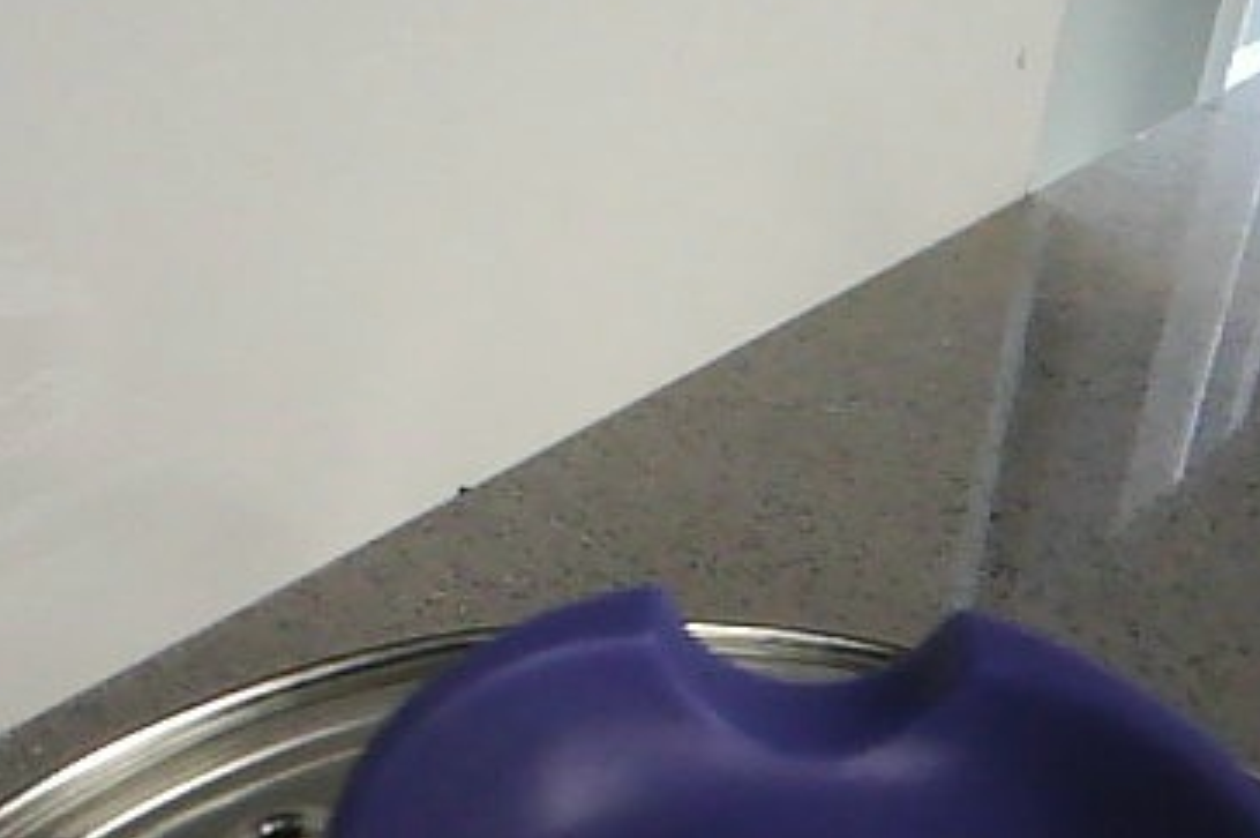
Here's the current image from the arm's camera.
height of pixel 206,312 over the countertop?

approximately 8.4 centimetres

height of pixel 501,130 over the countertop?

approximately 10.5 centimetres

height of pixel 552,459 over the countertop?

approximately 0.0 centimetres

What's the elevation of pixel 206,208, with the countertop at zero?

approximately 10.9 centimetres

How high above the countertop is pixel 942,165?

approximately 3.0 centimetres

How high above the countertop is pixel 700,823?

approximately 19.9 centimetres

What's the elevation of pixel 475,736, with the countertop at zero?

approximately 20.2 centimetres

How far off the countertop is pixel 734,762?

approximately 20.1 centimetres

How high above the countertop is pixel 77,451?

approximately 6.3 centimetres

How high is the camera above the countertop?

approximately 27.0 centimetres

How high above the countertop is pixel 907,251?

approximately 0.0 centimetres

